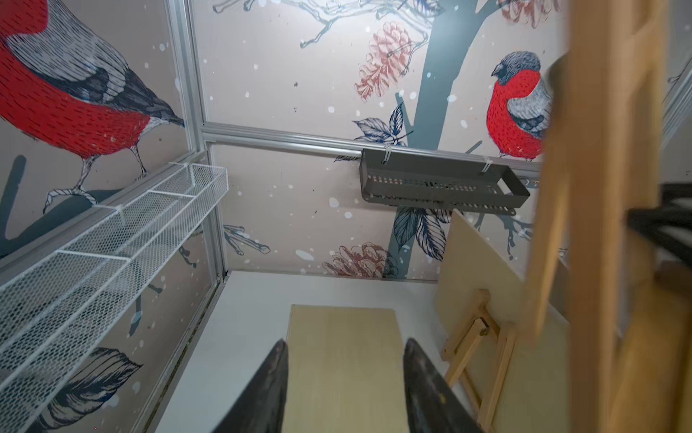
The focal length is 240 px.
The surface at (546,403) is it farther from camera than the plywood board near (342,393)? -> no
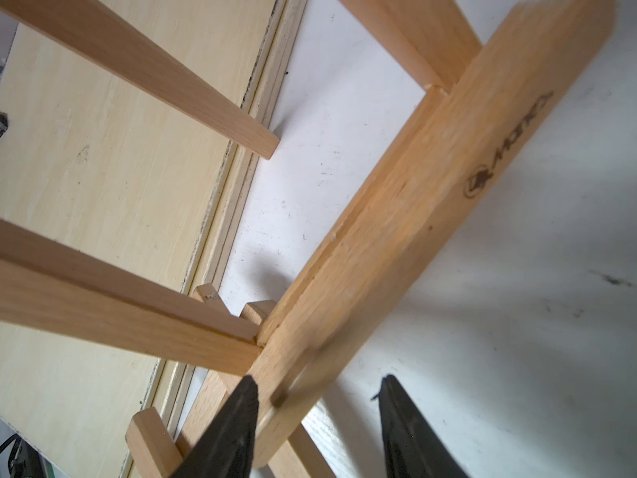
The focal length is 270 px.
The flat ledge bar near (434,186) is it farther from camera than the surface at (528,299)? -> no
